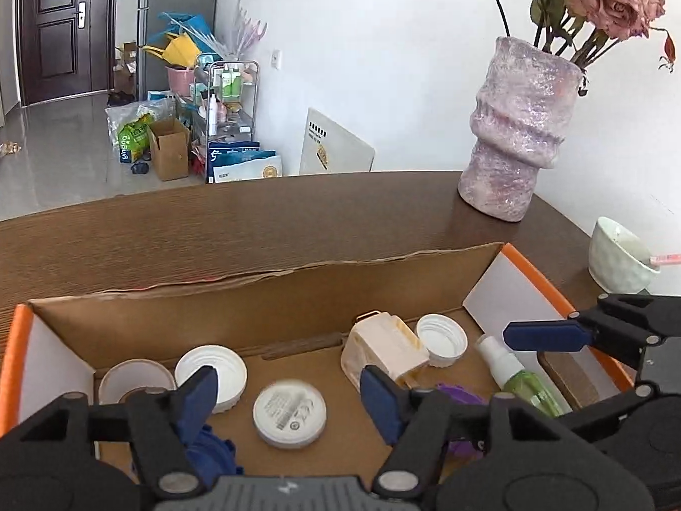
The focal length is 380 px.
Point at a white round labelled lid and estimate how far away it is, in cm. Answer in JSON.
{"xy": [290, 420], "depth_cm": 19.4}
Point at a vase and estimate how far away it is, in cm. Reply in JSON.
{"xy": [519, 131], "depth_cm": 36.3}
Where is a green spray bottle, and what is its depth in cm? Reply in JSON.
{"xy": [519, 378], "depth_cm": 20.8}
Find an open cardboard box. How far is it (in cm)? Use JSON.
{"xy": [242, 282], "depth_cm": 19.4}
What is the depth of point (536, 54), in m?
0.299
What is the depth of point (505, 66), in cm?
34.0
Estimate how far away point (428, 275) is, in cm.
24.6
